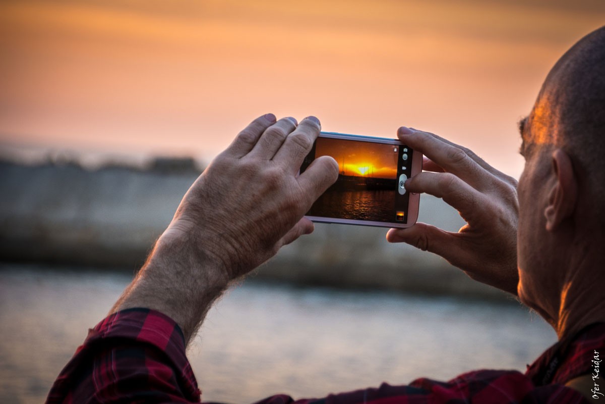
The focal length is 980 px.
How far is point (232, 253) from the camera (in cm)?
62.7
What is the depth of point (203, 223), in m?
0.629
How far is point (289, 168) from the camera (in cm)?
64.8
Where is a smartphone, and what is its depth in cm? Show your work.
Pixel: (366, 182)
Opposite edges: (305, 158), (419, 201)
Apparent span = sqrt((419 - 305)^2 + (201 - 158)^2) = 122 px
Physical span: about 9.8 cm
Depth = focal length * physical span / apparent span = 980 * 9.8 / 122 = 78.7 cm
